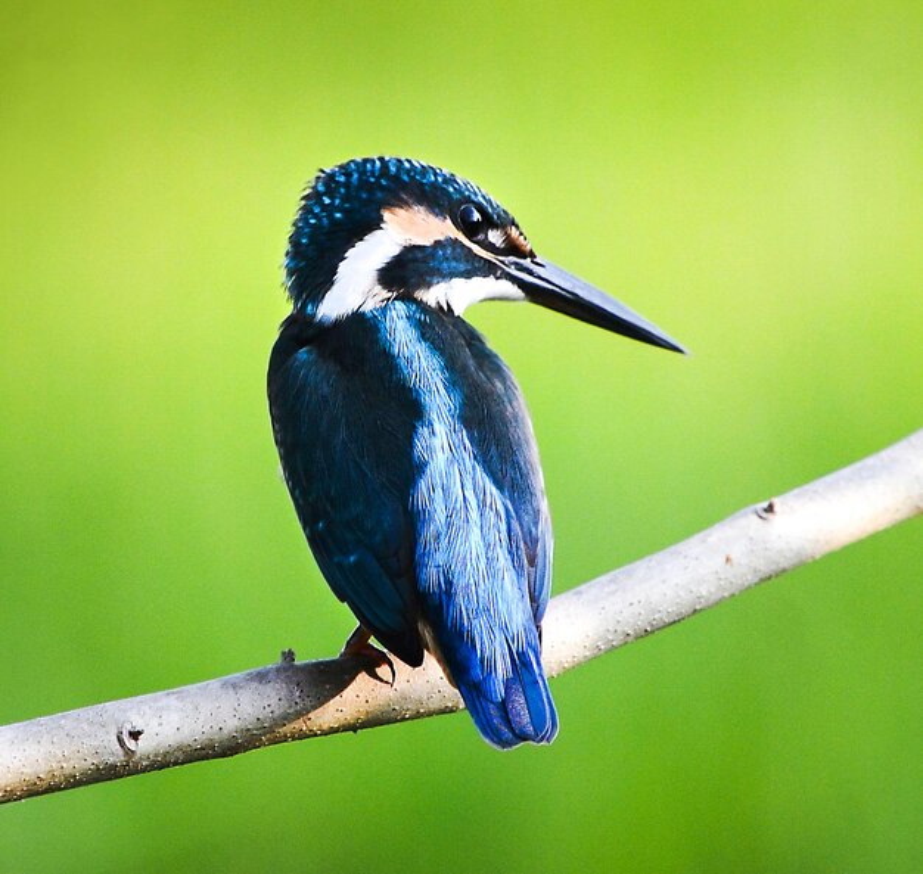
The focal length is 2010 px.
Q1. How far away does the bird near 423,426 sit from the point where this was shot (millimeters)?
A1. Approximately 404 mm.

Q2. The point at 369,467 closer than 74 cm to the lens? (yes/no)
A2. Yes.

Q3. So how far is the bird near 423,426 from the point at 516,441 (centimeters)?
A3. roughly 2.1 cm

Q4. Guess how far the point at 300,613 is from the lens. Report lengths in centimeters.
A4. It's about 58.4 cm away.

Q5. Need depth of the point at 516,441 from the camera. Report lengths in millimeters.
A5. The depth is 412 mm.

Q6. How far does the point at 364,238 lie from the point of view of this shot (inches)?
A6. It's about 17.0 in away.

